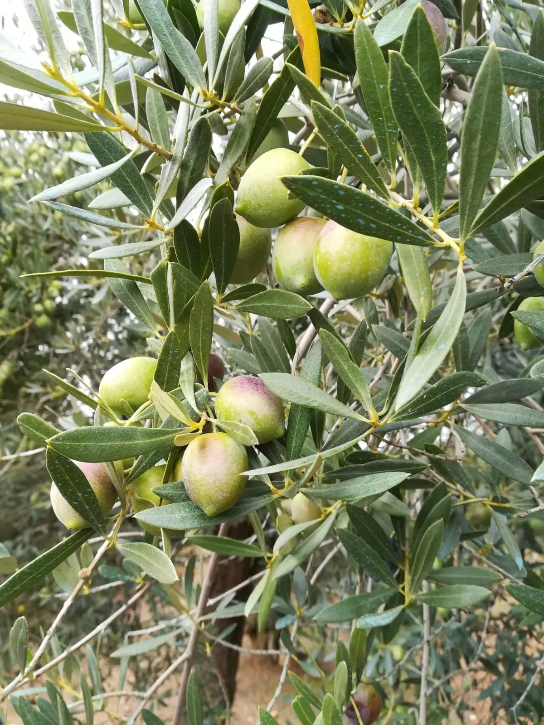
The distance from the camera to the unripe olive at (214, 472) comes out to 20.4 centimetres.
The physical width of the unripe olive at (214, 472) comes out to 2.2 centimetres.
